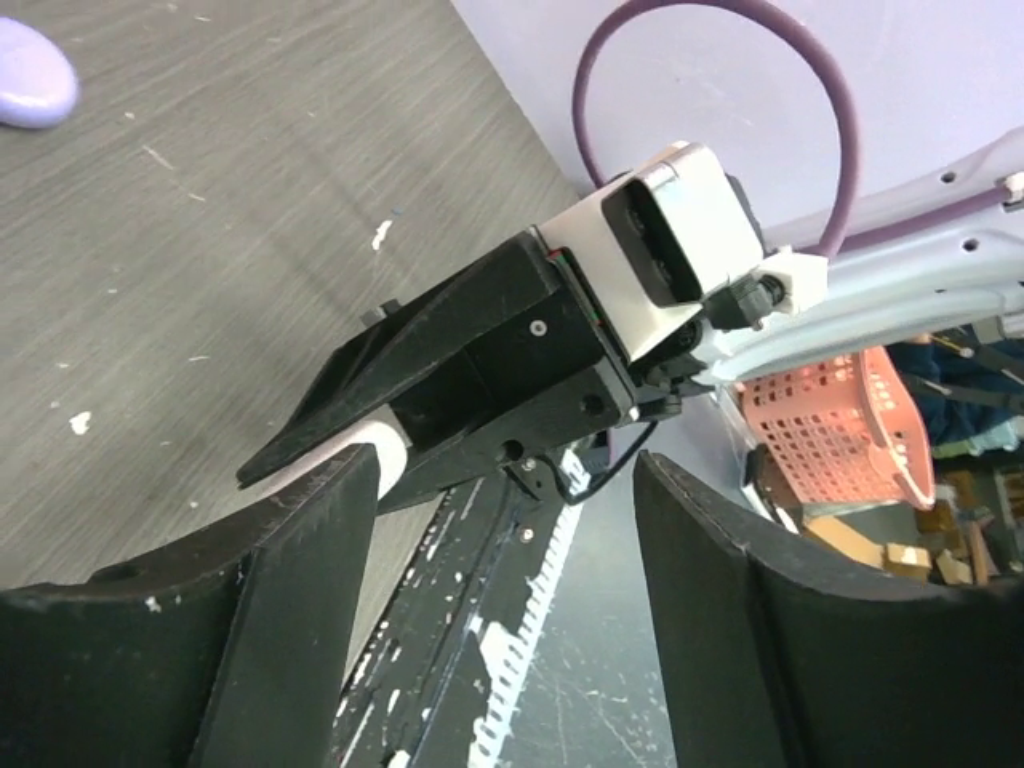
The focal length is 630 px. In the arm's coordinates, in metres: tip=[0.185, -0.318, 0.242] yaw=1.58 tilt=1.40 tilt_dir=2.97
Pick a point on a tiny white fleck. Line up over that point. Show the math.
Tiny white fleck: pixel (80, 423)
Where the gripper would land: (152, 562)
Offset right in the picture: about -0.044 m
Offset up in the picture: about 0.055 m
Picture right, in the arm's axes = (cos(yaw), sin(yaw)) = (cos(1.58), sin(1.58)) = (-0.009, 1.000)
Picture up, in the arm's axes = (-sin(yaw), cos(yaw)) = (-1.000, -0.009)
Move = offset right * picture right + offset up * picture up = -0.044 * (-0.009, 1.000) + 0.055 * (-1.000, -0.009) = (-0.055, -0.044) m
Target = tip + move = (0.185, -0.318) + (-0.055, -0.044) = (0.130, -0.362) m
Length of the move = sqrt((-0.055)^2 + (-0.044)^2) = 0.070 m
Lined up to begin with (within 0.02 m)? 0.070 >= 0.02, so no
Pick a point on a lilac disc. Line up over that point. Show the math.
Lilac disc: pixel (37, 72)
Where the gripper would land: (152, 562)
Offset right in the picture: about -0.109 m
Offset up in the picture: about 0.202 m
Picture right, in the arm's axes = (cos(yaw), sin(yaw)) = (cos(1.58), sin(1.58)) = (-0.009, 1.000)
Picture up, in the arm's axes = (-sin(yaw), cos(yaw)) = (-1.000, -0.009)
Move = offset right * picture right + offset up * picture up = -0.109 * (-0.009, 1.000) + 0.202 * (-1.000, -0.009) = (-0.201, -0.111) m
Target = tip + move = (0.185, -0.318) + (-0.201, -0.111) = (-0.016, -0.429) m
Length of the move = sqrt((-0.201)^2 + (-0.111)^2) = 0.230 m
Lined up to begin with (within 0.02 m)? 0.230 >= 0.02, so no
